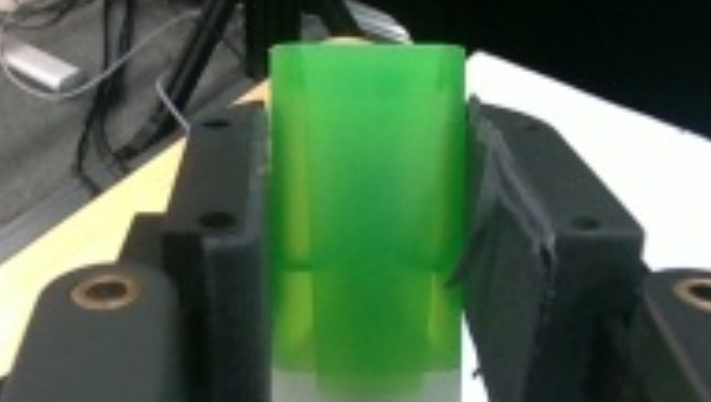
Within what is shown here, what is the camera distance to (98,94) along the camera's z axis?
1559mm

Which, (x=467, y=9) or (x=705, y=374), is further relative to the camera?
(x=467, y=9)

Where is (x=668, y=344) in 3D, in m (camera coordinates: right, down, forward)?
(0.026, 0.012, 0.069)

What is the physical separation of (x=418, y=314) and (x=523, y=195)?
0.017 metres

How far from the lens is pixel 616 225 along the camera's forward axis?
0.077 meters

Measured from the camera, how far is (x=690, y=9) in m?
1.112

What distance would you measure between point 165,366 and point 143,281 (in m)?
0.013

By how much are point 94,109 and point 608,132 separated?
1.264 m

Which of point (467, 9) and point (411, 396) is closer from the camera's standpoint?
point (411, 396)

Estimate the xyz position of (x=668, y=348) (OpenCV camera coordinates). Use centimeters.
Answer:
(2.6, 1.2, 6.8)

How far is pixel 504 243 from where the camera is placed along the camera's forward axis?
8.4 centimetres

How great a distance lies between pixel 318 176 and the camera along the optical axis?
0.290 ft

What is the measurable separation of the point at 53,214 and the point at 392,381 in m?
1.316

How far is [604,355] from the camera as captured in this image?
77mm

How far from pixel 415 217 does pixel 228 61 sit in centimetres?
163.1

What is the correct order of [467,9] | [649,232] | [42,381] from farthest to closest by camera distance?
[467,9]
[649,232]
[42,381]

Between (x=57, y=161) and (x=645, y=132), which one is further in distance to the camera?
(x=57, y=161)

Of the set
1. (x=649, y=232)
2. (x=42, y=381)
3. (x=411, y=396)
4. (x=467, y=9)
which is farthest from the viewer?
(x=467, y=9)

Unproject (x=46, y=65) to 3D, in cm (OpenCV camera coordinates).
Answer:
(-61.0, -26.6, 157.4)

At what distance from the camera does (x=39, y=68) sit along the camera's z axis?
1567mm

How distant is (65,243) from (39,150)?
3.759 ft

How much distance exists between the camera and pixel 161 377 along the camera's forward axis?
0.202 feet

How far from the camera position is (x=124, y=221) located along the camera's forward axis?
15.44 inches
